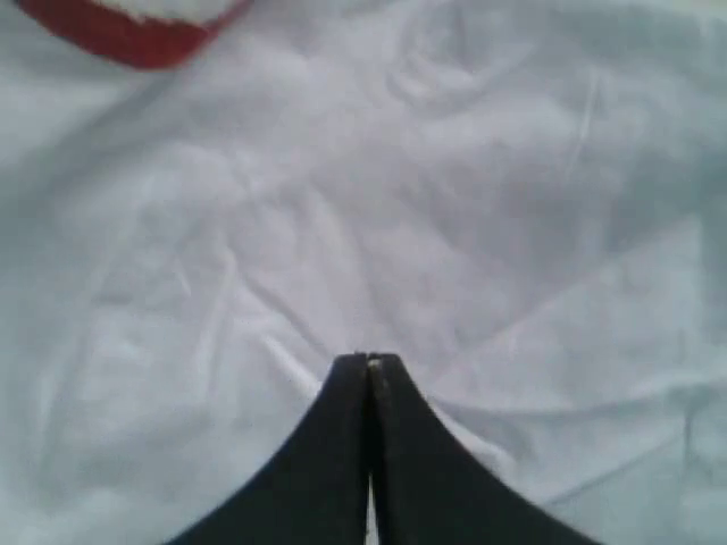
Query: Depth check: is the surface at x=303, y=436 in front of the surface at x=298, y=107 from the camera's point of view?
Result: Yes.
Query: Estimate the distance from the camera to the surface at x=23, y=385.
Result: 17 centimeters.
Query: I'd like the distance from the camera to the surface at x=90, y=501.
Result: 17 centimeters.
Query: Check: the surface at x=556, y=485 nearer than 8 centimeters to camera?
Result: No.
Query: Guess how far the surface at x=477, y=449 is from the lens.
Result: 19 centimeters.
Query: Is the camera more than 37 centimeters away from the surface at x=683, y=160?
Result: No.
